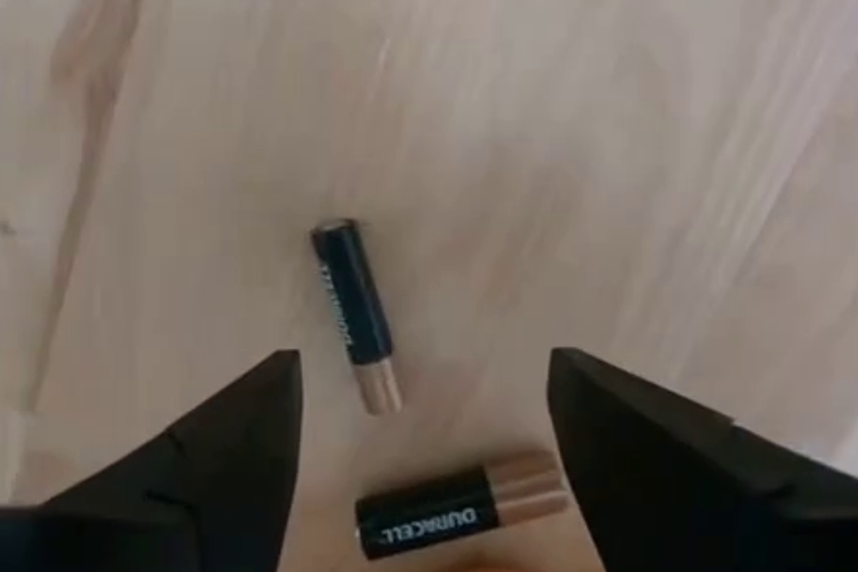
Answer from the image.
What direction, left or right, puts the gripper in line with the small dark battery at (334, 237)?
Left.
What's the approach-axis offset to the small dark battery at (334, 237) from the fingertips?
Around 0.026m.
